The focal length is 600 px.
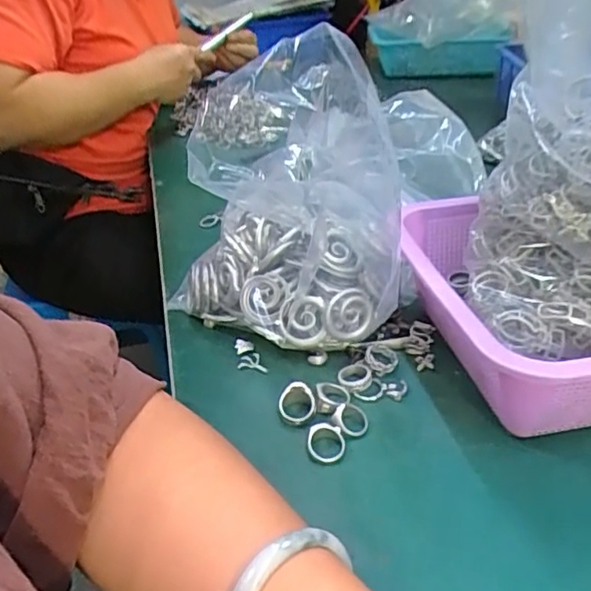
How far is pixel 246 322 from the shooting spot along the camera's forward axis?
0.451m

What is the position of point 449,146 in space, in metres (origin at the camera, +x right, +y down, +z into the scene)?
(0.170, -0.165, 0.665)

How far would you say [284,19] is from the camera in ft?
3.415

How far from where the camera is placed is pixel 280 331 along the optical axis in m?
0.439

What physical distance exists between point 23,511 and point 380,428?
0.714ft

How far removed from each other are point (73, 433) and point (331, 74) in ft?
0.911

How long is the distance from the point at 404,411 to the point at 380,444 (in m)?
0.036

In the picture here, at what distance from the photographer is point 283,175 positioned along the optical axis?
420mm

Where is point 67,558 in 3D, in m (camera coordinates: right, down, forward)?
(-0.099, 0.114, 0.262)

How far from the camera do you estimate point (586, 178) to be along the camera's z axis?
322mm

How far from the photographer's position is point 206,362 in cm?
45.5

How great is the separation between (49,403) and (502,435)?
0.270m

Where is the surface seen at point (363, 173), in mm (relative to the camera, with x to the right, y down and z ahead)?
(66, -118, 583)

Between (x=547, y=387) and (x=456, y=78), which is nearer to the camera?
(x=547, y=387)

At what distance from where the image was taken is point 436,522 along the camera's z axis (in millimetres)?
324

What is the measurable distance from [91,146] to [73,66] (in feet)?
0.402

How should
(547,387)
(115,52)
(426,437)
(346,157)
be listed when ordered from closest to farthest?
(547,387) < (426,437) < (346,157) < (115,52)

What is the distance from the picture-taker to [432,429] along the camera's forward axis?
0.385m

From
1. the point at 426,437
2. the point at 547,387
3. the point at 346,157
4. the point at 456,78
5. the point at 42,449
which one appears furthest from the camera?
the point at 456,78

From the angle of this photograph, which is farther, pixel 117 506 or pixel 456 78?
pixel 456 78

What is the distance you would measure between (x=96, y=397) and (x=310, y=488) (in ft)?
0.453

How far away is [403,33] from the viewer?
97.1 cm
